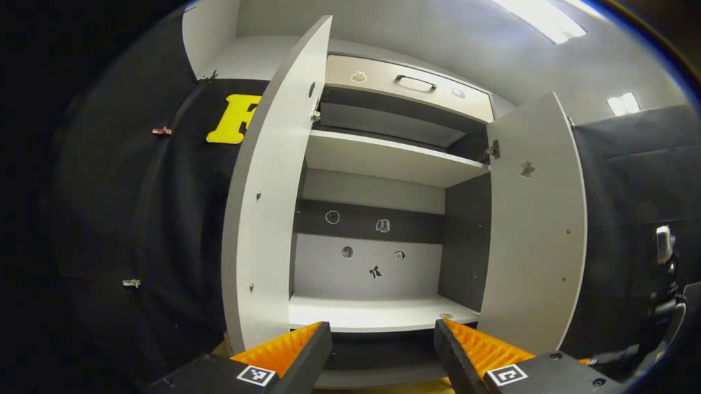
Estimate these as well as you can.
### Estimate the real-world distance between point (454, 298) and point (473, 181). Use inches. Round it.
Best guess: 16in.

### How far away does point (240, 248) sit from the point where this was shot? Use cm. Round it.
Estimated at 16cm.

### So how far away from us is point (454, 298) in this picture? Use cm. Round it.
It's 55cm away.

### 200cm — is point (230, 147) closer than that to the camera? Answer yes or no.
yes

